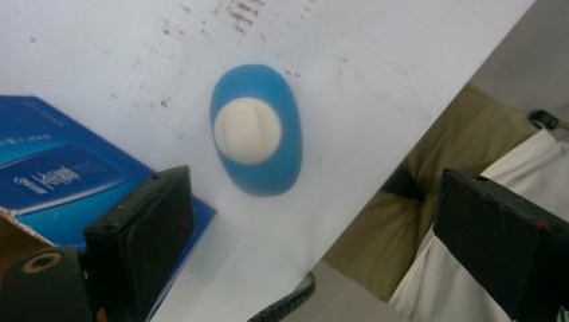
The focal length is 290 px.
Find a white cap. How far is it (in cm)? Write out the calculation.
Pixel: (247, 132)
Edge pixels: (214, 131), (281, 131)
Span in the image = 281 - 214 = 67 px
Actual span: about 3.1 cm
Depth = focal length * actual span / span in the image = 290 * 3.1 / 67 = 13.4 cm
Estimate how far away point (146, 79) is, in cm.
31.4
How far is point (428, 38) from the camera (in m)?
0.304
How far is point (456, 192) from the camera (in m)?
0.087
